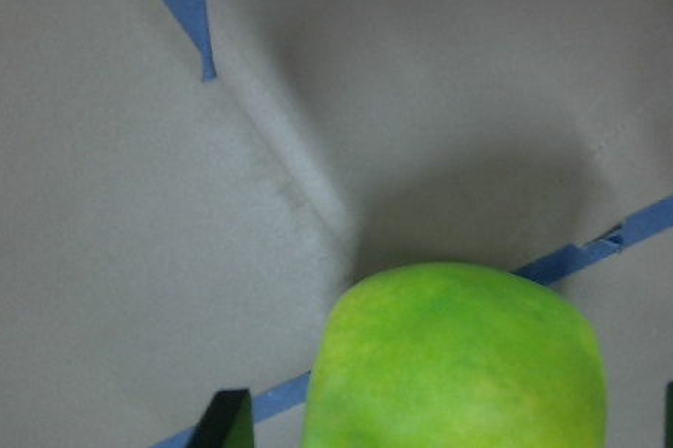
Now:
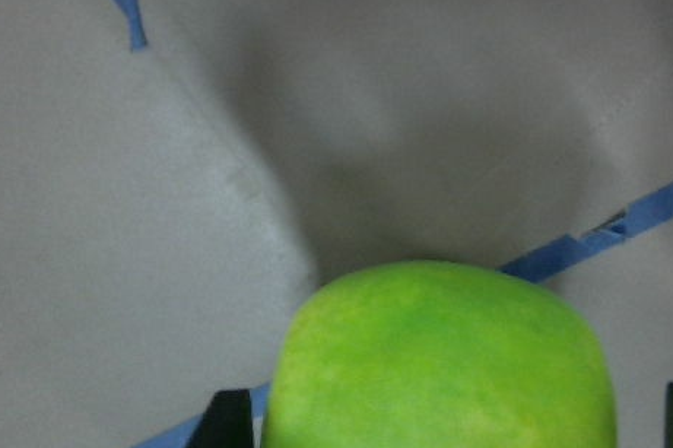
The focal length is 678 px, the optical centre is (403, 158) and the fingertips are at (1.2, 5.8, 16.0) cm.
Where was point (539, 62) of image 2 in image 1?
[547, 93]
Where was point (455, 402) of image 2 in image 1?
[469, 373]
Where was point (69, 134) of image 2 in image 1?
[145, 151]
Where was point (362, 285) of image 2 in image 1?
[393, 279]
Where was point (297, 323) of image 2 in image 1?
[337, 309]
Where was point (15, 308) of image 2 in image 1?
[86, 303]
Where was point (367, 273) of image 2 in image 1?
[397, 270]
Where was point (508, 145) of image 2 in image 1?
[520, 165]
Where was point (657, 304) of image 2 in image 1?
[651, 307]
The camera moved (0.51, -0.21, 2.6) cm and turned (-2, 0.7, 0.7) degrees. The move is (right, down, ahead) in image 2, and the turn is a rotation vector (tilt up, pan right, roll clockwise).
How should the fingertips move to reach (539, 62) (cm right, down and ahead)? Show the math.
In image 1: (547, 93)
Lens distortion: small
With the camera's turn undone = (547, 93) rotated by (2, -0.7, -0.7) degrees = (538, 68)
Parallax in y = 68 - 62 = 6 px, too small to triangulate
Estimated depth: about 15.1 cm
Right of the camera = (x - centre x) * depth / focal length = (539 - 403) * 15.1 / 678 = 3.0 cm
Down from the camera = (y - centre y) * depth / focal length = (62 - 158) * 15.1 / 678 = -2.1 cm
From the fingertips = (right, down, depth) - fingertips = (3.0, -2.1, 15.1) - (1.2, 5.8, 16.0) = (1.8, -7.9, -0.9) cm
If I closed now, would that point be between the fingertips? no
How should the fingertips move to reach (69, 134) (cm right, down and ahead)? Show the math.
In image 1: (145, 151)
Lens distortion: small
With the camera's turn undone = (145, 151) rotated by (2, -0.7, -0.7) degrees = (135, 130)
Parallax in x = 135 - 69 = 66 px
Pixels from centre = 135 - 403 = -268 px
Depth = (focal length * move right - pixels from centre * move ahead) / parallax = (678 * 0.51 - (-268) * 2.6) / 66 = (345.78 - (-696.8)) / 66 = 1042.58 / 66 = 15.8 cm
Right of the camera = (x - centre x) * depth / focal length = (69 - 403) * 15.8 / 678 = -7.8 cm
Down from the camera = (y - centre y) * depth / focal length = (134 - 158) * 15.8 / 678 = -0.6 cm
From the fingertips = (right, down, depth) - fingertips = (-7.8, -0.6, 15.8) - (1.2, 5.8, 16.0) = (-9.0, -6.4, -0.2) cm
If I closed now, would that point be between the fingertips? no
